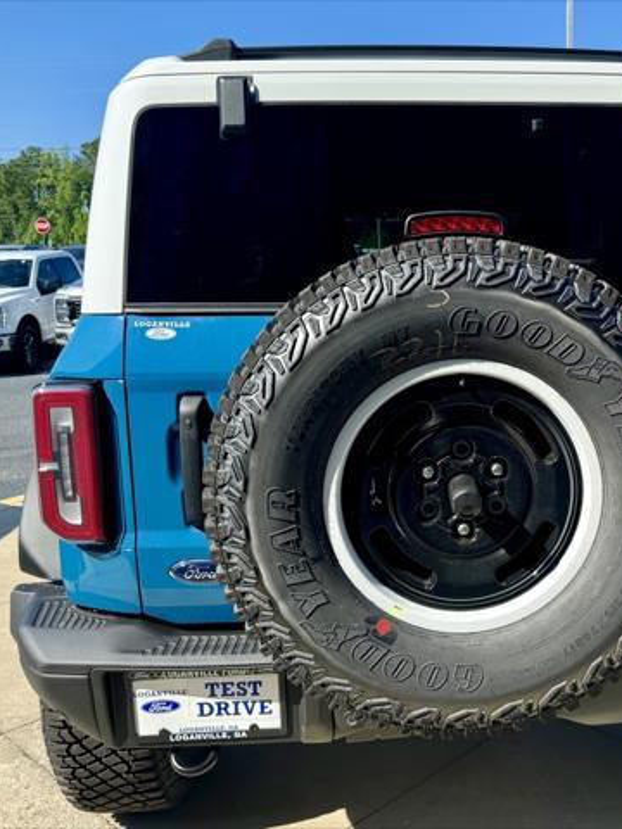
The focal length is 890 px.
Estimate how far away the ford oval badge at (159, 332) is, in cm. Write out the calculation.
Endpoints: (145, 332), (176, 332)
Actual size ≈ 7.6 cm
Size in the image = 176 − 145 = 31 px
Distance from the camera = focal length × actual size / size in the image = 890 × 7.6 / 31 = 218.2 cm
